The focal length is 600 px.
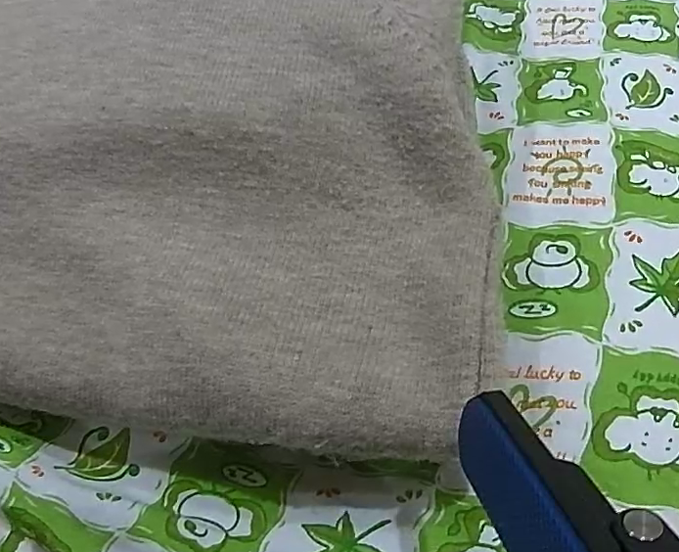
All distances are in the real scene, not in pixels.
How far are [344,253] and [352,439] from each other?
55 millimetres

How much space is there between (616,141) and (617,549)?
17.6 centimetres

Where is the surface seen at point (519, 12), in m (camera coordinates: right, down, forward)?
(0.094, -0.126, 0.270)

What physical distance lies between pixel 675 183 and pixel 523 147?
0.06 meters

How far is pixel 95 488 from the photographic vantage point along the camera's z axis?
0.17m

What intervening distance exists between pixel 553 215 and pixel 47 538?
196 mm

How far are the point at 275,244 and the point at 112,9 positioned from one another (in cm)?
11.8

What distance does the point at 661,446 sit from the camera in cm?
14.6

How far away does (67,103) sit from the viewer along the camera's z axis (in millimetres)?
183

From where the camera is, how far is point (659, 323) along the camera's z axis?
0.548 ft

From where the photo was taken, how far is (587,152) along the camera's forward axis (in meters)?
0.21

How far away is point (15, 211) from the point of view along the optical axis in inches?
7.08

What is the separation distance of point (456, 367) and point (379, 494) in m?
0.05

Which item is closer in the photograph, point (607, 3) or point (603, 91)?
point (603, 91)

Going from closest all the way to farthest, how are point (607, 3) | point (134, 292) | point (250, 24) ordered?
point (134, 292)
point (250, 24)
point (607, 3)

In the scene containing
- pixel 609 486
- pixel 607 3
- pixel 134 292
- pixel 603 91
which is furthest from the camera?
pixel 607 3

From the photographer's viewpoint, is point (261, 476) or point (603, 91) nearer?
point (261, 476)

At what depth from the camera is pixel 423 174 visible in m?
0.18

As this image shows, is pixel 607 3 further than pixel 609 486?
Yes

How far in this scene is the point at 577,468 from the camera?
3.65 inches

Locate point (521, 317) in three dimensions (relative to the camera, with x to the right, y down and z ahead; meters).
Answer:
(0.057, 0.013, 0.182)

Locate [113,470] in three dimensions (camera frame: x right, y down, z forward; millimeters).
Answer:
(-71, 64, 178)

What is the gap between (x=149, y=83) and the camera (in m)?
0.18
